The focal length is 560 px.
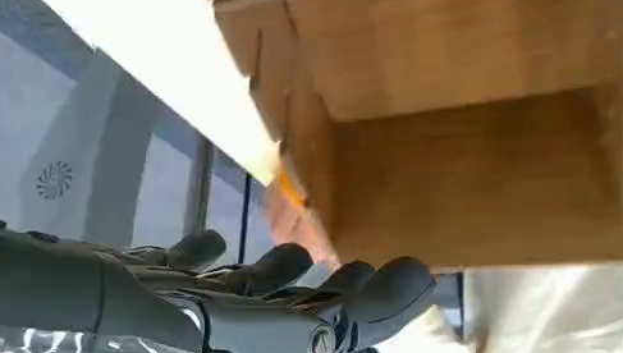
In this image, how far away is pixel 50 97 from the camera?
1891 mm

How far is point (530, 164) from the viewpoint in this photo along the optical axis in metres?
0.190

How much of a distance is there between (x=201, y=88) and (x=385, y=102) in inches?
6.88

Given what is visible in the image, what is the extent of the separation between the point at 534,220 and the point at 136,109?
1.301 metres

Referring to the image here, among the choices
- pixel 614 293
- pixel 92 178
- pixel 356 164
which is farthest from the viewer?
pixel 92 178

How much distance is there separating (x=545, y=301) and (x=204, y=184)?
1.081 m

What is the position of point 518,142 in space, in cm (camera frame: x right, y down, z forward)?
(7.0, -1.2, 19.4)

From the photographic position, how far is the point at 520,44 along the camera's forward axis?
184 mm

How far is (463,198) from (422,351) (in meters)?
0.599

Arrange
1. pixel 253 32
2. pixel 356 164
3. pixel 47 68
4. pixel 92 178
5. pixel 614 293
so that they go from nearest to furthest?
1. pixel 253 32
2. pixel 356 164
3. pixel 614 293
4. pixel 92 178
5. pixel 47 68

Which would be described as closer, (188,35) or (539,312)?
(188,35)

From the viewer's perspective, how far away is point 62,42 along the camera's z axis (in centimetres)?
160.0

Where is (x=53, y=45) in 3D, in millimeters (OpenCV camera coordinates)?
(-790, -400, 1609)

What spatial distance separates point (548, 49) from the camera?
0.184 metres

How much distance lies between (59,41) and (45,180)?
1.933 ft

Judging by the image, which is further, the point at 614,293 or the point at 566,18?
the point at 614,293

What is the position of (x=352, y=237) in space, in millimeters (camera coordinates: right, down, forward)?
(14, 22, 204)

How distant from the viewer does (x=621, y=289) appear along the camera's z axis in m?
0.717

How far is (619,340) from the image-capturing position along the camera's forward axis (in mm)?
690

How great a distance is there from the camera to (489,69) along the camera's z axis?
19.3 centimetres

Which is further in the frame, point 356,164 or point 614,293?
point 614,293

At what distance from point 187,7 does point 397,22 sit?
0.136 m

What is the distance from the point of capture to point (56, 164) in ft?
4.006
